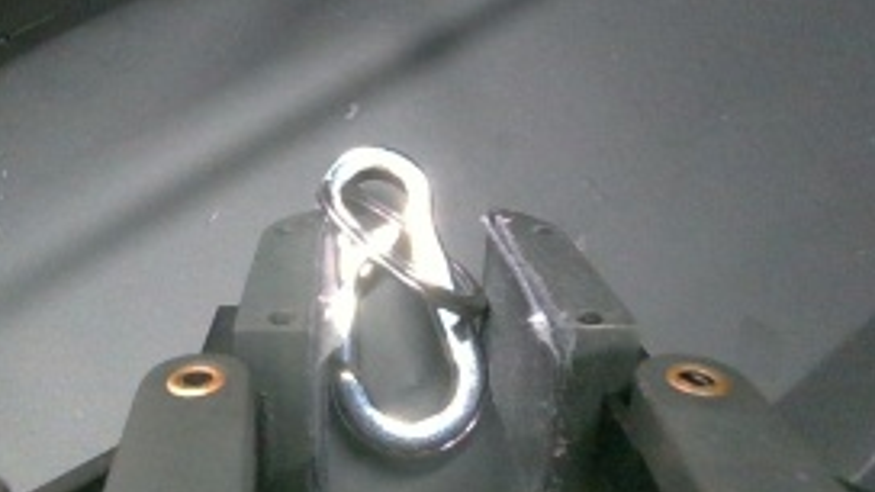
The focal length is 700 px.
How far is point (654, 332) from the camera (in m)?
0.121
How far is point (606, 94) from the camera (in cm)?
14.2
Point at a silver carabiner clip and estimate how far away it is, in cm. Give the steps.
Pixel: (361, 246)
Edge pixels: (397, 156), (413, 455)
Size in the image = sqrt((413 - 397)^2 + (455 - 156)^2) = 299 px
Physical size ≈ 4.4 cm
Depth = focal length * physical size / size in the image = 700 * 4.4 / 299 = 10.3 cm
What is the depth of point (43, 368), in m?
0.110
